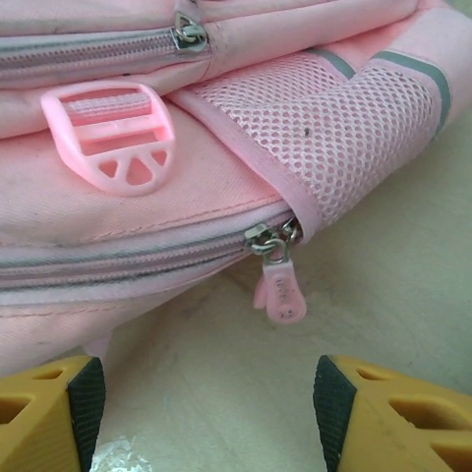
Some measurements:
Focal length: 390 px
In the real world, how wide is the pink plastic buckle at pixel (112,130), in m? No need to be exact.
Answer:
0.03 meters
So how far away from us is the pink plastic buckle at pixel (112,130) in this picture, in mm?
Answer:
113 millimeters
